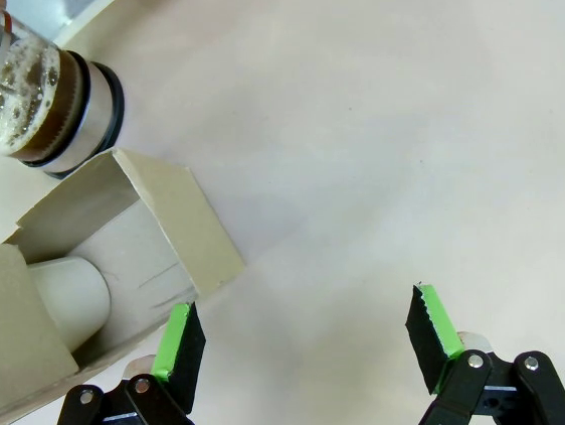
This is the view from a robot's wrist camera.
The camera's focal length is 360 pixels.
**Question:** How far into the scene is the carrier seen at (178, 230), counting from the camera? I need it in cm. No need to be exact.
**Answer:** 17 centimeters

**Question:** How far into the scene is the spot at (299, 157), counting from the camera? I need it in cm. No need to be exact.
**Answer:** 24 centimeters

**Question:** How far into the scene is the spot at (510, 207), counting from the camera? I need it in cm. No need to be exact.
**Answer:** 22 centimeters

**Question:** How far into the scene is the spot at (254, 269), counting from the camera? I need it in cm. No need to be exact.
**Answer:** 24 centimeters

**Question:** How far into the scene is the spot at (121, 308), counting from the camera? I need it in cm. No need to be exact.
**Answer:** 25 centimeters

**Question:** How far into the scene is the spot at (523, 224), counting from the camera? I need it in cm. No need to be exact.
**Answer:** 22 centimeters

